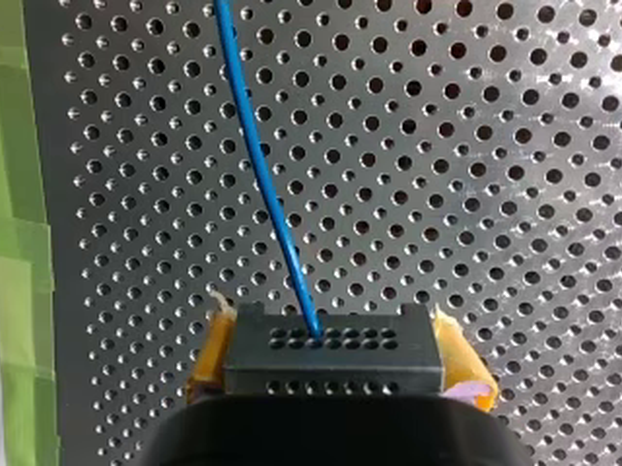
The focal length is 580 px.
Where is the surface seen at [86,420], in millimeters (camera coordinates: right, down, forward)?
(-159, 133, 416)

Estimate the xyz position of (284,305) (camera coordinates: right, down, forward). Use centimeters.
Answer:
(-1.6, 4.6, 36.4)

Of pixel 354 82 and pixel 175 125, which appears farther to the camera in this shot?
pixel 175 125

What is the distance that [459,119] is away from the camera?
1.025 ft

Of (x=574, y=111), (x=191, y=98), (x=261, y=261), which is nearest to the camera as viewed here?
(x=574, y=111)

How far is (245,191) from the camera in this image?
34.2 centimetres

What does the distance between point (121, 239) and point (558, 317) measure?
0.27 metres

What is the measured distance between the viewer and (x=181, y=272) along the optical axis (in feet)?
1.20

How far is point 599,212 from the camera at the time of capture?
1.045ft

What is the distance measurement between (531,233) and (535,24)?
11.1 cm

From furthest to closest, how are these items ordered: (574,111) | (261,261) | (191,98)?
(261,261) > (191,98) > (574,111)

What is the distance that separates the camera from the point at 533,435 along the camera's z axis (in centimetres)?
37.1

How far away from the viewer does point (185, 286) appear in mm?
369

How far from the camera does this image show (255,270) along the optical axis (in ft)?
1.18

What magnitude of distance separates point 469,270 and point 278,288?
115 millimetres

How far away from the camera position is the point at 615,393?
35.3 centimetres

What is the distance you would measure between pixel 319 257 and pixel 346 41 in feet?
0.40

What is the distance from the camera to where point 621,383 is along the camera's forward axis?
350 millimetres

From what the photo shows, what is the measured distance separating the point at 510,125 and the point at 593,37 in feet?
0.18

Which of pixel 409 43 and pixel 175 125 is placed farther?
pixel 175 125

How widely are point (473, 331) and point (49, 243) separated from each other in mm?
269

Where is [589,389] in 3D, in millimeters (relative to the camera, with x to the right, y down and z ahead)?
(171, 96, 354)

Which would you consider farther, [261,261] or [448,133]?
[261,261]
